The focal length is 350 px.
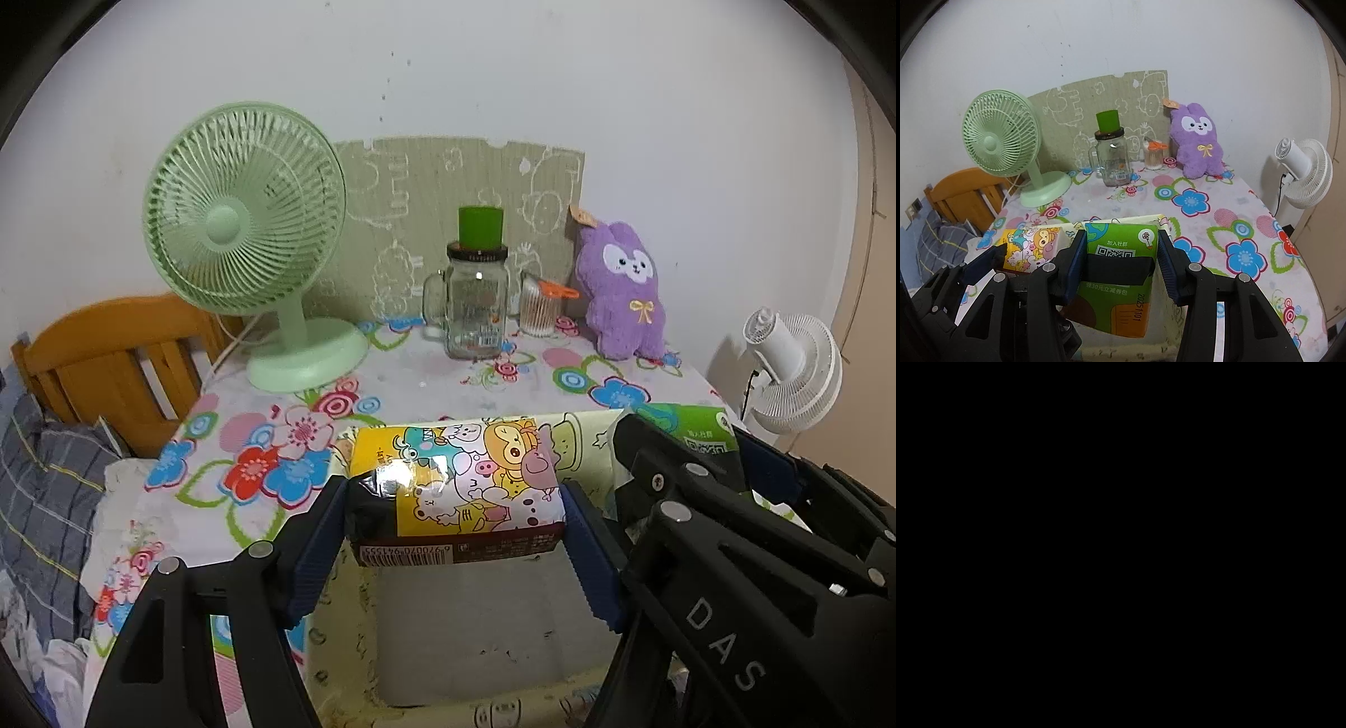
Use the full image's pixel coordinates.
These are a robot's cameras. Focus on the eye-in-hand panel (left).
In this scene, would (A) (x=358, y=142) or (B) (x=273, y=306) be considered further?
(A) (x=358, y=142)

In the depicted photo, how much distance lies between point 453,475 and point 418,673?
0.140 metres

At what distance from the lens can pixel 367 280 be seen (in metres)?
0.500

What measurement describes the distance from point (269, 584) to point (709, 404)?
48.6 cm

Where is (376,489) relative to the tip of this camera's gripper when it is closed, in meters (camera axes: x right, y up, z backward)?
(-0.025, 0.003, 0.022)

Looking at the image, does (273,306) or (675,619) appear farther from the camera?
(273,306)

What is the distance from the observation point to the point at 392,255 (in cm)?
48.1

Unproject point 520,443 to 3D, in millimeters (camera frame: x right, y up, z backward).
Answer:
(26, -19, -125)

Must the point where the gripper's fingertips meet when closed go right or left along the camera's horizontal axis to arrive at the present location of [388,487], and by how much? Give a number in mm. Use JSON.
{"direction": "left", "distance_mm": 20}

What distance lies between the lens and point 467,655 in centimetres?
15.9

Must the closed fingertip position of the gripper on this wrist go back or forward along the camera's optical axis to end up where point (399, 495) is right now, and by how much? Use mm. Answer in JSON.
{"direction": "back", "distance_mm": 22}

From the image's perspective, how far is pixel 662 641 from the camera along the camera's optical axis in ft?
0.142

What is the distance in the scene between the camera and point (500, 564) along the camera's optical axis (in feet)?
0.690

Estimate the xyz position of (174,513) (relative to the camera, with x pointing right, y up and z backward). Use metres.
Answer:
(-0.254, -0.112, -0.224)

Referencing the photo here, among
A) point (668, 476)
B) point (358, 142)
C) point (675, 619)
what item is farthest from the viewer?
point (358, 142)

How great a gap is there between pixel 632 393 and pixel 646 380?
0.047 metres

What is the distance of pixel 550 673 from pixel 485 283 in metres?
0.372

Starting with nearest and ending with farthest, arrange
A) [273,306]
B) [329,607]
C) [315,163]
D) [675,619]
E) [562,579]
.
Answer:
[675,619]
[329,607]
[562,579]
[315,163]
[273,306]

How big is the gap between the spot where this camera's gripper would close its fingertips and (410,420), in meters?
0.217

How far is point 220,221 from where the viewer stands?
0.214 metres

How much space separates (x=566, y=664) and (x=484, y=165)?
553 millimetres

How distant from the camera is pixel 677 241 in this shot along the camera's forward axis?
493mm

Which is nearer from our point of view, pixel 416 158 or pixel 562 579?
pixel 562 579

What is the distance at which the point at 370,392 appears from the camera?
0.379m

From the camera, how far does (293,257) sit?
0.271 meters

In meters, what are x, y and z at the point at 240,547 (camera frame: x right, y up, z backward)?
(-0.166, -0.122, -0.213)

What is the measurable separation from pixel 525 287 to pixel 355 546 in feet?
1.449
